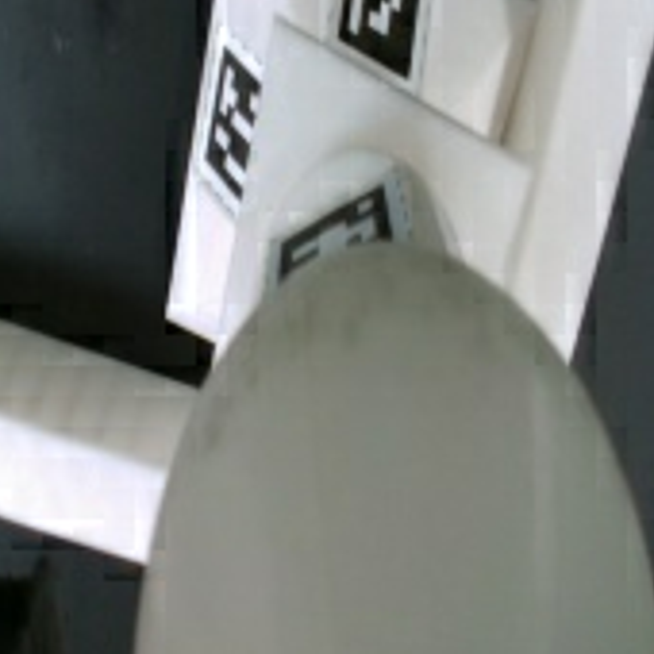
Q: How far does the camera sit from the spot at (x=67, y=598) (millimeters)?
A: Around 225 mm.
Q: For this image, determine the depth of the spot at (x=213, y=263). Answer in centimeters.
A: Around 18.4 cm.
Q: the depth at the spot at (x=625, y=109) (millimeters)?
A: The spot at (x=625, y=109) sits about 156 mm away.
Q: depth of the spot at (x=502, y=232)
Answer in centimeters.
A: Depth: 12.9 cm.
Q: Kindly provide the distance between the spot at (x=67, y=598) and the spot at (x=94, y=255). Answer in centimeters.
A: Around 8.0 cm.
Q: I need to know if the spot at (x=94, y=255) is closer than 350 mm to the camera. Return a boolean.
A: true
